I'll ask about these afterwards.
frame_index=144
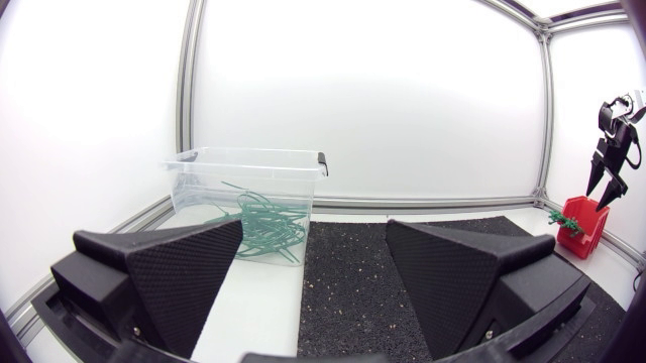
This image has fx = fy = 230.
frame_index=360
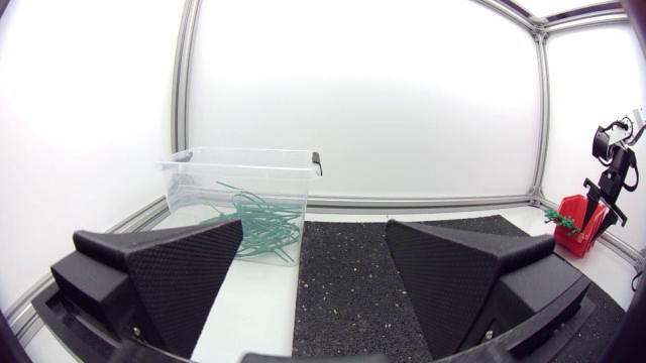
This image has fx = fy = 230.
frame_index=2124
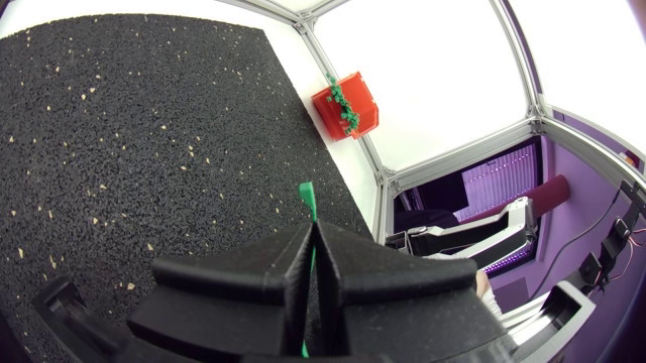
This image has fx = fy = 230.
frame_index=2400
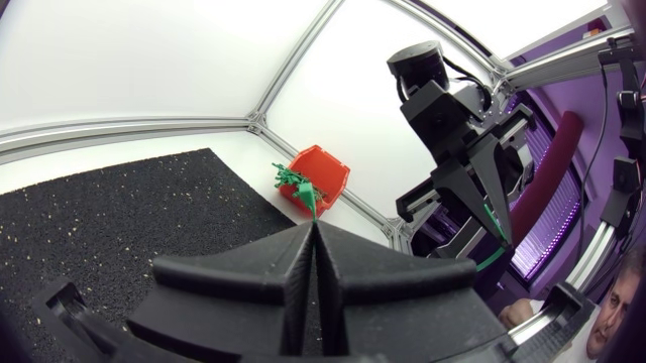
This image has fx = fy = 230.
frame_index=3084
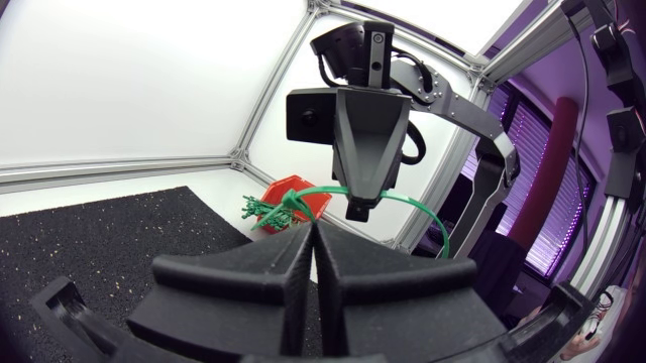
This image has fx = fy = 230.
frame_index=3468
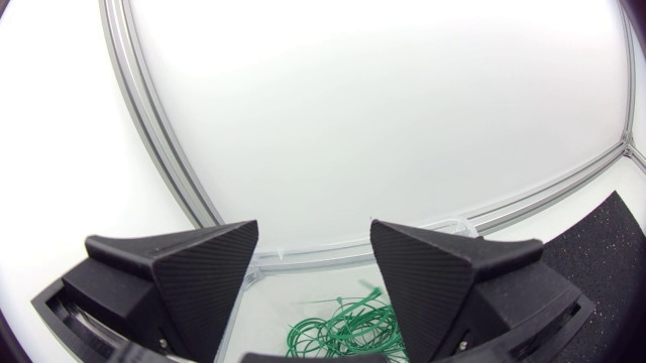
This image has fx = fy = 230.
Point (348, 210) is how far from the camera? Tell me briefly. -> 368 mm.
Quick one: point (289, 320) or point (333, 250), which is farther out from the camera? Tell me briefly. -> Point (333, 250), by depth.
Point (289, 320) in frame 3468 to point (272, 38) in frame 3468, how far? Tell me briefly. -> Looks like 421 mm.
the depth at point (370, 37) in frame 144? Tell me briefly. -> Around 543 mm.
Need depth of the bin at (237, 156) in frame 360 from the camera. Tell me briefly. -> 483 mm.
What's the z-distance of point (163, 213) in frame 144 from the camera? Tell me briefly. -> 455 mm from the camera.
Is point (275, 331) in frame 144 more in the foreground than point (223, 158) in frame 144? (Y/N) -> Y
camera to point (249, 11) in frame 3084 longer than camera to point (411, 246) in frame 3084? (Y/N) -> N
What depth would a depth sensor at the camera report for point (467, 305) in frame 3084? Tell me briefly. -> About 30 mm from the camera.
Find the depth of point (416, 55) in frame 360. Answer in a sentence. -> It's about 556 mm away.
